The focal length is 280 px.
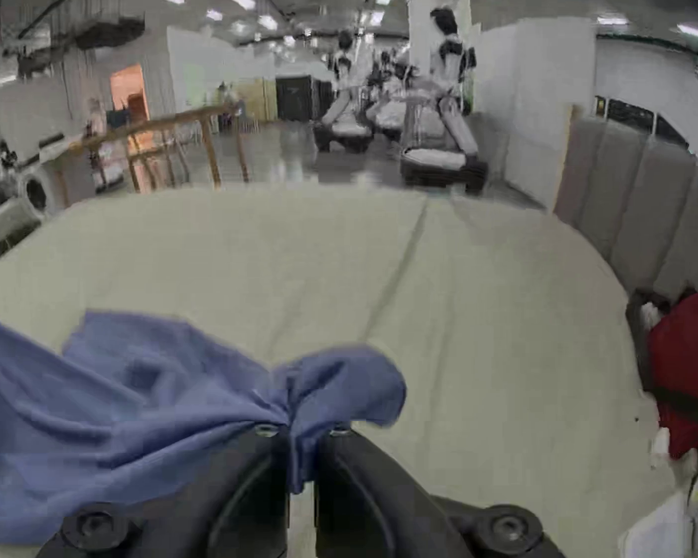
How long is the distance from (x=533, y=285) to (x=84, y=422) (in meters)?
0.642

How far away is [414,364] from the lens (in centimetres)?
31.0

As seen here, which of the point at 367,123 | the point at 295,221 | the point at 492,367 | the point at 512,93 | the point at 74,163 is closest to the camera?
the point at 492,367

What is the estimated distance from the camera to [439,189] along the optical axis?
2.116 metres

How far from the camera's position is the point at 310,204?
27.45 inches

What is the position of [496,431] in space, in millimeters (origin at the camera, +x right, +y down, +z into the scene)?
(159, 151, 241)

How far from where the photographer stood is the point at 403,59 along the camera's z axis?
1.584m

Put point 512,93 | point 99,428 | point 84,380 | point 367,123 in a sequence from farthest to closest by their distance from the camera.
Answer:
point 367,123
point 512,93
point 84,380
point 99,428

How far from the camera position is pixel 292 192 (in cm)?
78.4

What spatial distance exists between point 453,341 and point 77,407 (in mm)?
422

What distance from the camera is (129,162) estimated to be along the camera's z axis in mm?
2291

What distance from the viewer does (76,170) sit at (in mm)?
1638

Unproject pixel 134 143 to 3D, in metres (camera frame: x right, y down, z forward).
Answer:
(-2.360, -1.623, 2.353)

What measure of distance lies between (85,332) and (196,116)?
5.137 ft

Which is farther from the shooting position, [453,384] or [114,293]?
[114,293]

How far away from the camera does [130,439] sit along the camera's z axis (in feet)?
0.461

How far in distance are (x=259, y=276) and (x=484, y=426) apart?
1.224 feet

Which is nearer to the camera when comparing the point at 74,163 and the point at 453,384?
the point at 453,384

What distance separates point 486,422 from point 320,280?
0.298 metres

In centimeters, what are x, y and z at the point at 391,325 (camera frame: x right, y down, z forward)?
(5.6, 5.9, 36.0)

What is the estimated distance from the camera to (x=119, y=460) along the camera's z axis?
0.429 ft

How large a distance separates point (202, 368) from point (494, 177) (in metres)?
3.378
